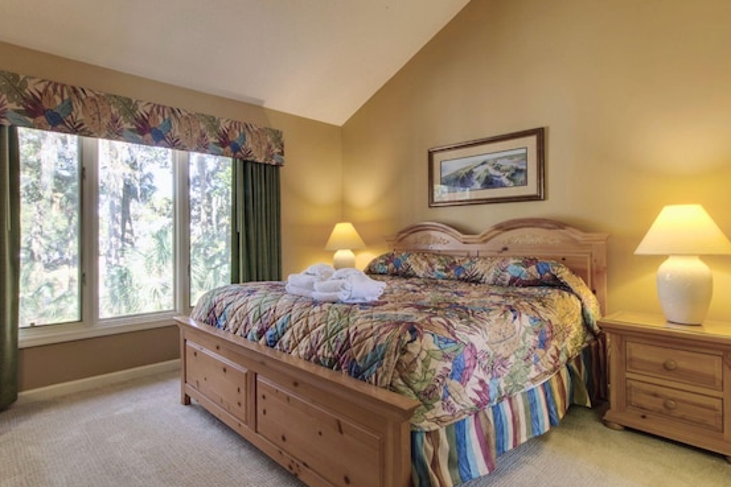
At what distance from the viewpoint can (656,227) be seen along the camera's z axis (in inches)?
92.3

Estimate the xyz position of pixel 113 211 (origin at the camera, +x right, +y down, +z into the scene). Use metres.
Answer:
(-2.06, -0.26, 3.19)

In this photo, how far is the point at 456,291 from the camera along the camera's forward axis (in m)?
2.63

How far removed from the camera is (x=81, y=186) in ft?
9.84

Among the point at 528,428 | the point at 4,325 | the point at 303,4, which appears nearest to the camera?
the point at 528,428

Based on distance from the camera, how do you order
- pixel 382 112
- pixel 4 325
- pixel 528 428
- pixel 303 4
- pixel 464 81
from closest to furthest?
pixel 528 428 < pixel 4 325 < pixel 303 4 < pixel 464 81 < pixel 382 112

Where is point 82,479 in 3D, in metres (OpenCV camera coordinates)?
(-1.34, 1.12, 1.82)

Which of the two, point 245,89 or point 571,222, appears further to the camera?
point 245,89

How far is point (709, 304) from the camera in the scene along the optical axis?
7.62 ft

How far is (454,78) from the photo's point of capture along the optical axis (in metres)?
3.84

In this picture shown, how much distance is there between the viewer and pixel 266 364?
1.95m

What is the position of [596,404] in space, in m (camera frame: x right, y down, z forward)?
(1.55, 1.09, 2.79)

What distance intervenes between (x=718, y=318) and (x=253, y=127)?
3823 millimetres

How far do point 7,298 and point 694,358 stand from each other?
411cm

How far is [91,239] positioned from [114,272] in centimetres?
32

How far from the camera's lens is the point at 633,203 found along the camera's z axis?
284 centimetres

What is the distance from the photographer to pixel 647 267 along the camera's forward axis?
9.14ft

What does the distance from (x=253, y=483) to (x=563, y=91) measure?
3.30 metres

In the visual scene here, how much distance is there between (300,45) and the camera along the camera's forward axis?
351cm

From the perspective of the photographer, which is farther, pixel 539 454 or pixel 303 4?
pixel 303 4

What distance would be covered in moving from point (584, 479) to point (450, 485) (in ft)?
2.82

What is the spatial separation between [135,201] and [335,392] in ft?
8.82

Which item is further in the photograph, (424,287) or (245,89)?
(245,89)
